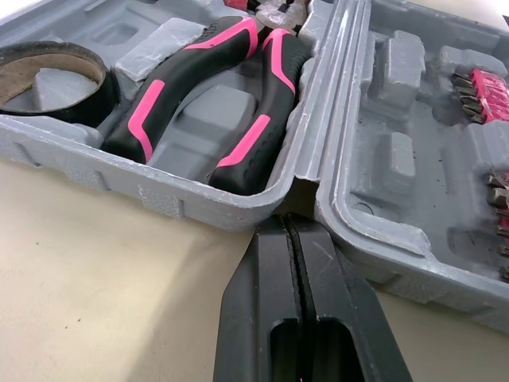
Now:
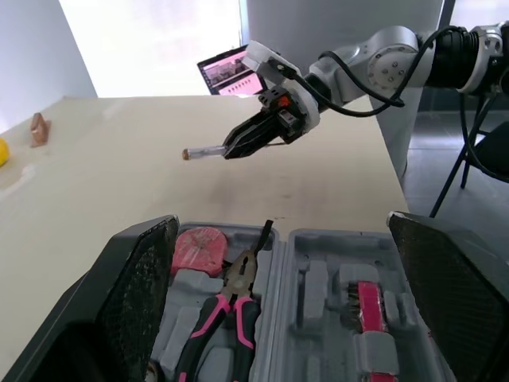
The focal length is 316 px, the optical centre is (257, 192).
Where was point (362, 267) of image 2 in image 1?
[477, 56]
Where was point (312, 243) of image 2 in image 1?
[395, 17]
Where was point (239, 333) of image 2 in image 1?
[275, 66]
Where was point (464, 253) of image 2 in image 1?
on the gripper
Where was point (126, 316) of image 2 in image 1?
on the gripper
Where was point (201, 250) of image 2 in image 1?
out of view
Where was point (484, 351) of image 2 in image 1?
on the gripper
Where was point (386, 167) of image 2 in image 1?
out of view
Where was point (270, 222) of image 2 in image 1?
out of view
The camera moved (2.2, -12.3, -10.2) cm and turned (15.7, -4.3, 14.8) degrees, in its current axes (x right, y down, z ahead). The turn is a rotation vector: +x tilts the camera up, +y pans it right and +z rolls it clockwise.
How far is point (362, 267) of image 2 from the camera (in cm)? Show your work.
Same point in image 1: (477, 56)
Lens distortion: small
Without the rotation = (477, 56) rotated by (-15.7, 4.3, -14.8) degrees = (460, 94)
Disparity in y = 94 - 267 = -173 px
Pixels from centre = 94 - 192 = -98 px
Depth = (focal length * move down - pixels from centre * move ahead) / disparity = (316 * (-12.3) - (-98) * (-10.2)) / (-173) = (-3886.8 - 999.6) / (-173) = -4886.4 / (-173) = 28.2 cm
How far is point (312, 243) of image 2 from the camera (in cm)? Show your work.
Same point in image 1: (395, 17)
Lens distortion: small
Without the rotation = (395, 17) rotated by (-15.7, 4.3, -14.8) degrees = (371, 85)
Disparity in y = 85 - 243 = -158 px
Pixels from centre = 85 - 192 = -107 px
Depth = (focal length * move down - pixels from centre * move ahead) / disparity = (316 * (-12.3) - (-107) * (-10.2)) / (-158) = (-3886.8 - 1091.4) / (-158) = -4978.2 / (-158) = 31.5 cm
